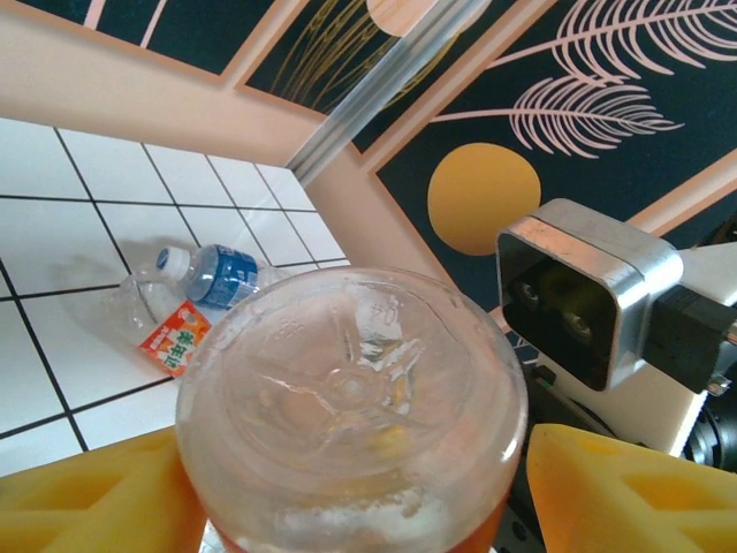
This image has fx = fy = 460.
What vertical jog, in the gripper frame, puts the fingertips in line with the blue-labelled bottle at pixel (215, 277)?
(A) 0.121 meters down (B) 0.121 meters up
A

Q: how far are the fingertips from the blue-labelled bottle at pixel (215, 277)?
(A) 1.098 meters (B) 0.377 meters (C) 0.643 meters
B

